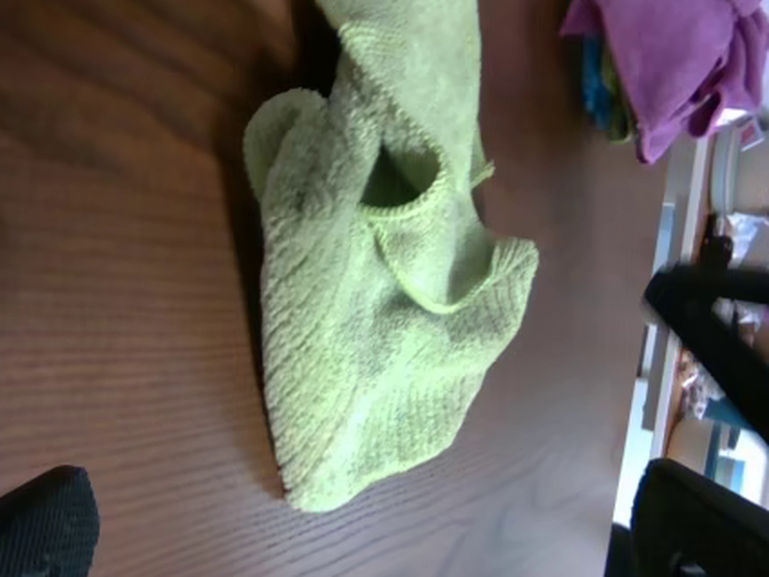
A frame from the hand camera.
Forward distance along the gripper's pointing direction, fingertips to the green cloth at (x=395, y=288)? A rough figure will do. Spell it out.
six inches
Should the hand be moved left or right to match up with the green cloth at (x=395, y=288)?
right
